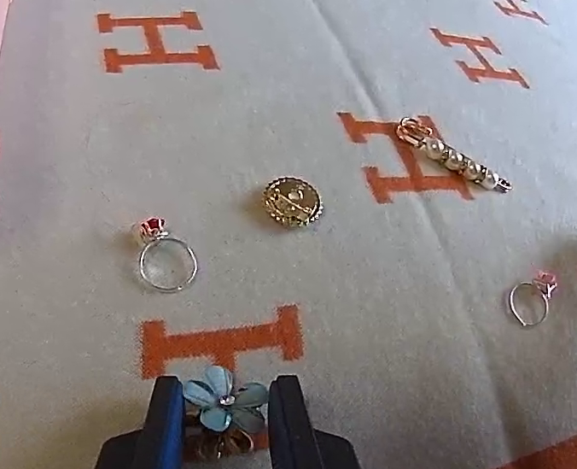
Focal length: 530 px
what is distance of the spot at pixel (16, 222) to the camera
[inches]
The spot at pixel (16, 222) sits about 5.7 in away.
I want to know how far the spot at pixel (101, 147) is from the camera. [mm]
About 168 mm.
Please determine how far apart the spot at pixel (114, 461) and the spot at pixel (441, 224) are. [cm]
About 14.3 cm, straight-line.
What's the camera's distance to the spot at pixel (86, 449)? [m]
Roughly 0.116 m.
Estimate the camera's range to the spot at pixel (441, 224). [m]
Maybe 0.187 m.
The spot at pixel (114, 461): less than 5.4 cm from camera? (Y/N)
N.
